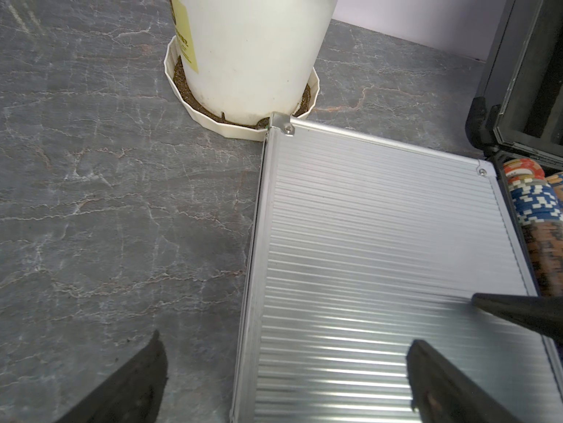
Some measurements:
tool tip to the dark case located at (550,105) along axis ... 225 millimetres.
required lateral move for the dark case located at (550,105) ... Right.
